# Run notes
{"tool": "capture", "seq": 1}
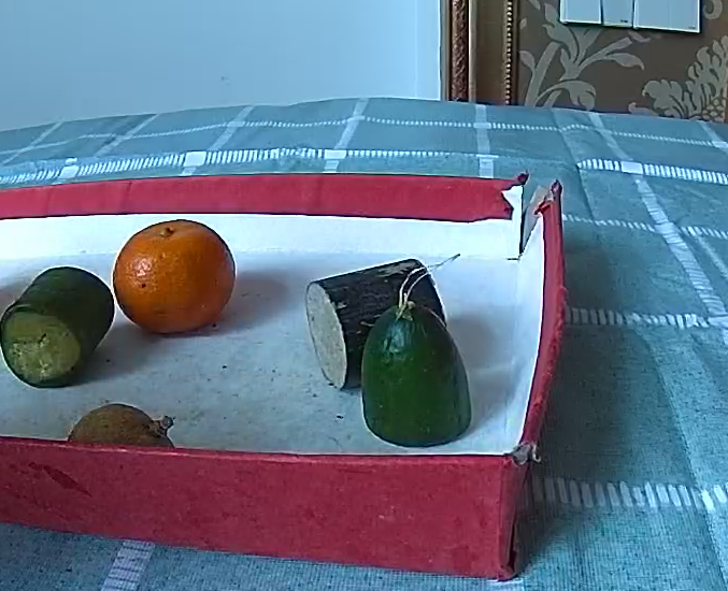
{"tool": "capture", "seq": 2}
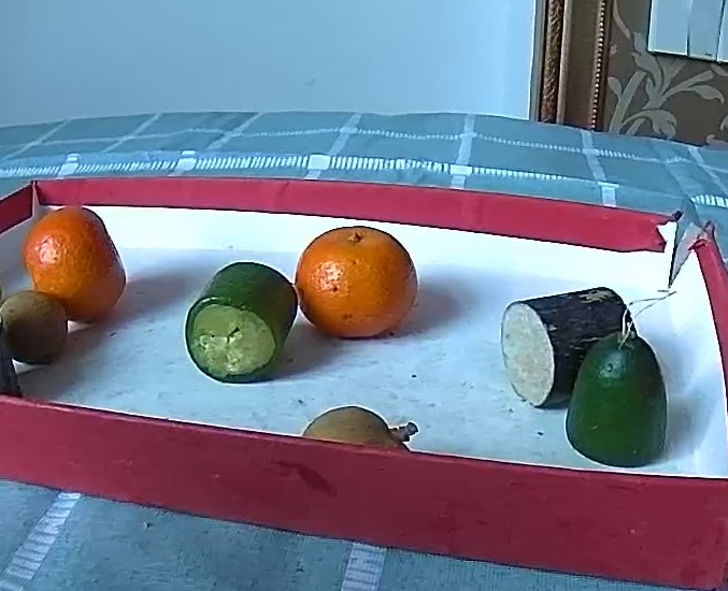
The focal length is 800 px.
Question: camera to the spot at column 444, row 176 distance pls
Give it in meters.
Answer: Maybe 0.488 m.

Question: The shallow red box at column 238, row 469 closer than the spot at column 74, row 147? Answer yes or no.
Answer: yes

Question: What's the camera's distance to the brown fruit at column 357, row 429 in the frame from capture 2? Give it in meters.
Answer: That's 0.196 m.

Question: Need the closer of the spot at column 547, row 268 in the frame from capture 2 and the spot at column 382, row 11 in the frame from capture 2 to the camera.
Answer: That's the spot at column 547, row 268 in the frame from capture 2.

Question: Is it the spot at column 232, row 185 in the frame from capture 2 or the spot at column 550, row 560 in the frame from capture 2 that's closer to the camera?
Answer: The spot at column 550, row 560 in the frame from capture 2, it seems.

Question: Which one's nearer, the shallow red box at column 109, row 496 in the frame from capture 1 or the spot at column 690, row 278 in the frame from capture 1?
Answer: The shallow red box at column 109, row 496 in the frame from capture 1.

